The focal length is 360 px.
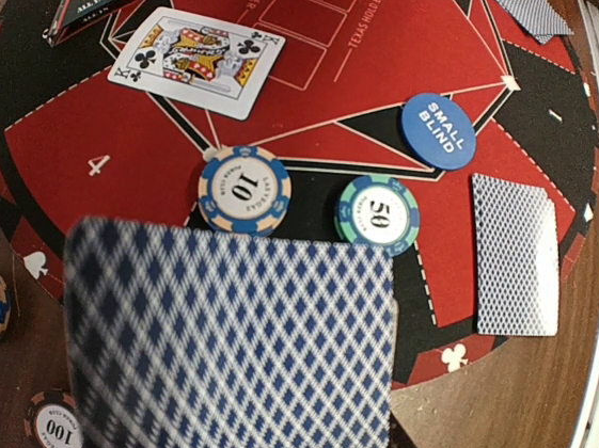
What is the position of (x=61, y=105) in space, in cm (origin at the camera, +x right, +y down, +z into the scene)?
(-13.2, -6.7, 16.3)

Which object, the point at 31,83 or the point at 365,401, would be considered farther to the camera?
the point at 31,83

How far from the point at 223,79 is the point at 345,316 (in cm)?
15.7

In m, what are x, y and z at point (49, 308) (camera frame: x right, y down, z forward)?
(-0.120, 0.039, 0.141)

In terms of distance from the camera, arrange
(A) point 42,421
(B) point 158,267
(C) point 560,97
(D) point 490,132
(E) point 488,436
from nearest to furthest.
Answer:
(B) point 158,267 → (A) point 42,421 → (E) point 488,436 → (D) point 490,132 → (C) point 560,97

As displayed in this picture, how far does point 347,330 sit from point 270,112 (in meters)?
0.14

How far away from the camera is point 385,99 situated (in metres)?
0.19

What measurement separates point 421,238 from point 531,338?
0.09 m

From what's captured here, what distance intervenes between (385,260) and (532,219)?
0.554 ft

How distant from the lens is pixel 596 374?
173mm

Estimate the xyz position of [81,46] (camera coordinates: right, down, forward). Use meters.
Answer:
(-0.131, -0.109, 0.173)

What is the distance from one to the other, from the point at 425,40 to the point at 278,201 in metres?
0.16

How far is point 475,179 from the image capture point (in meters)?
0.18

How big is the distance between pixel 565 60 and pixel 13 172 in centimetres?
41.4

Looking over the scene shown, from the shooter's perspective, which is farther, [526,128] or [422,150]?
[526,128]

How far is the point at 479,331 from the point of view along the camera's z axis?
0.16 m

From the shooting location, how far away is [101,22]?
179 millimetres

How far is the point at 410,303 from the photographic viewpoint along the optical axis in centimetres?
16.4

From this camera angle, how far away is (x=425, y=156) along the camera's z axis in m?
0.18

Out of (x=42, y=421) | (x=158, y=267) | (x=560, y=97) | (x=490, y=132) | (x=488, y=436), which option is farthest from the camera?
(x=560, y=97)

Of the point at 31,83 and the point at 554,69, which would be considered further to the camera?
the point at 554,69

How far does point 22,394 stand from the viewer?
128 millimetres

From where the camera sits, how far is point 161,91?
172 mm
